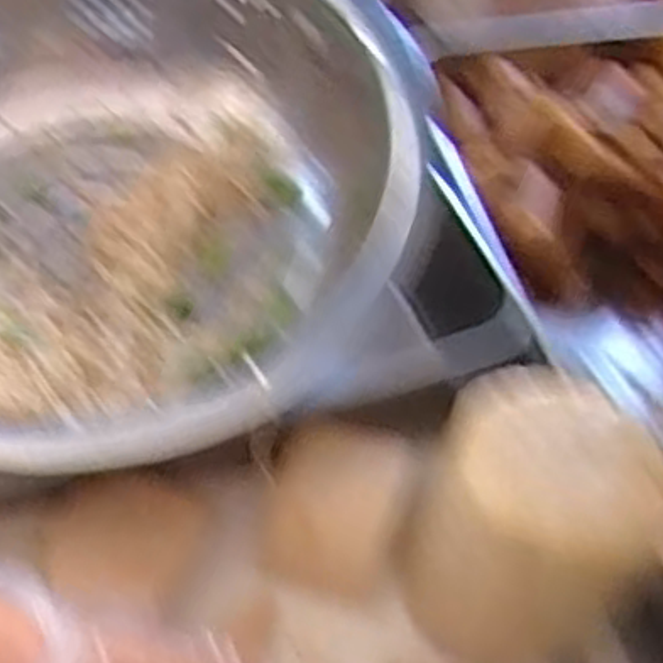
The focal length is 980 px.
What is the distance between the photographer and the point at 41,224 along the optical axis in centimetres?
60.2

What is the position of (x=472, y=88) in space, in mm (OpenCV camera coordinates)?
(95, -164, 683)

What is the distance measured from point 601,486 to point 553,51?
384 millimetres

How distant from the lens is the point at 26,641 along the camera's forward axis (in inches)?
13.14

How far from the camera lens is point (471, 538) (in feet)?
1.393

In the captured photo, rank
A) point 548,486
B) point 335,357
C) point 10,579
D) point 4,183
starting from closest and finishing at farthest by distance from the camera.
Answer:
1. point 10,579
2. point 548,486
3. point 335,357
4. point 4,183

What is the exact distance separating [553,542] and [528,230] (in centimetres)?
23.1

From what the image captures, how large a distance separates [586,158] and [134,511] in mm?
358

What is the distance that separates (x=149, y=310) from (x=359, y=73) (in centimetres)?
18.2

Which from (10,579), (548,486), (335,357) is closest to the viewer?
(10,579)

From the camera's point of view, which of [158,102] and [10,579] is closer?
[10,579]

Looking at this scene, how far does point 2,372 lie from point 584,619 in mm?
298

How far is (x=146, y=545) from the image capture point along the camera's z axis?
0.462 metres

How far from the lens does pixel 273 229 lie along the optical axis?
1.960ft

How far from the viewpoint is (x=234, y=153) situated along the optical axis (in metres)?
0.632

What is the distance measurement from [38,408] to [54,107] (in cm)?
26.0

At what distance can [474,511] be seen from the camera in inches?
16.74

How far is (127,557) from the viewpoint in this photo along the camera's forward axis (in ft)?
1.503

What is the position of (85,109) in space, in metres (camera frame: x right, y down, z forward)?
(-0.162, -0.146, 0.641)

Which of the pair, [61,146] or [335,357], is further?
[61,146]

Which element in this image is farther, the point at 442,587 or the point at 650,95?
the point at 650,95

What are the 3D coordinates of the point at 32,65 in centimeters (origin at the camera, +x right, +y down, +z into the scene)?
(-19.2, -17.1, 62.3)

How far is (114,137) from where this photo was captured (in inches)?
25.26
